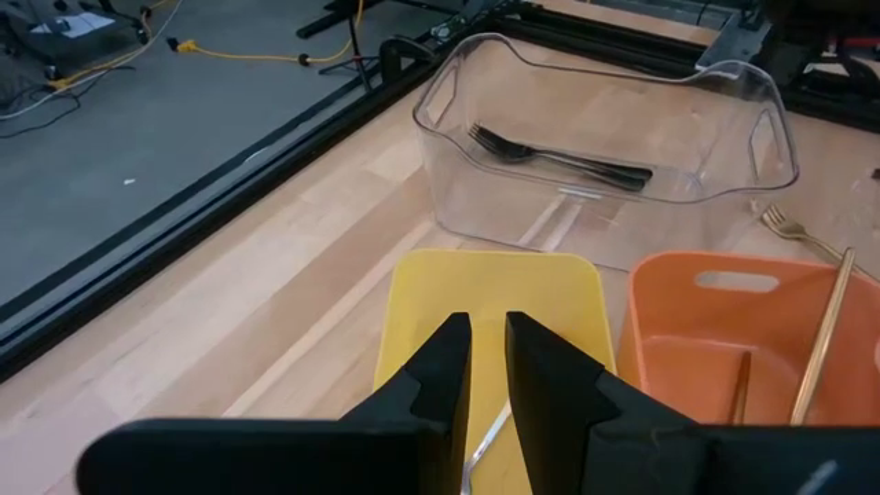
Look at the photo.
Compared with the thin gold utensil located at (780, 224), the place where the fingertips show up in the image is lower.
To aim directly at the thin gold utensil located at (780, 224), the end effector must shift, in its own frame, down.
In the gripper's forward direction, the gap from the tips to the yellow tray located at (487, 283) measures 182 mm.
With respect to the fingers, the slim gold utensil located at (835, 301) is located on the right.
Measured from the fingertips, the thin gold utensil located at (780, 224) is 392 mm away.
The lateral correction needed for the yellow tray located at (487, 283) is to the right.
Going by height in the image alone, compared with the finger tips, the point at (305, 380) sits lower.
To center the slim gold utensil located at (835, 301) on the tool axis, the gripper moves 205 mm right and 53 mm down.
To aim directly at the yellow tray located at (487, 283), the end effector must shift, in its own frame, down.
